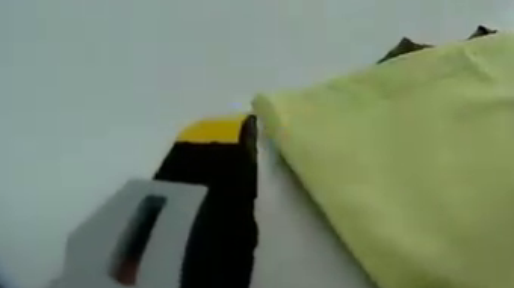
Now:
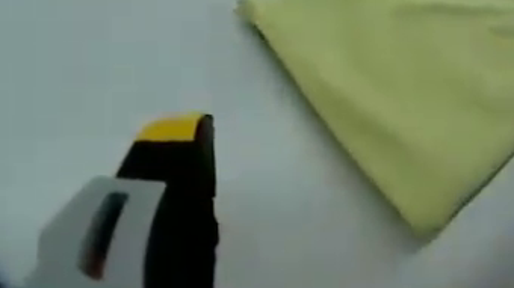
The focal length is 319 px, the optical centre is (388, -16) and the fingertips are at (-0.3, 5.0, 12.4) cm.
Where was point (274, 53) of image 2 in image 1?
[290, 168]
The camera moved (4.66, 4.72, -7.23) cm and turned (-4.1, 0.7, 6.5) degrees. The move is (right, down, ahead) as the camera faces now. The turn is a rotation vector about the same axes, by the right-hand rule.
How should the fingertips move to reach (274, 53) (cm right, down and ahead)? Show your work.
Match in image 1: (290, 168)
Lens distortion: too large to triangulate
Estimated depth ≈ 20.7 cm
Right of the camera ≈ -7.9 cm
Down from the camera ≈ 4.8 cm
From the fingertips = (right, down, depth) − fingertips = (-7.9, 4.8, 20.7) − (-0.3, 5.0, 12.4) = (-7.6, -0.2, 8.3) cm
Between the fingers? no
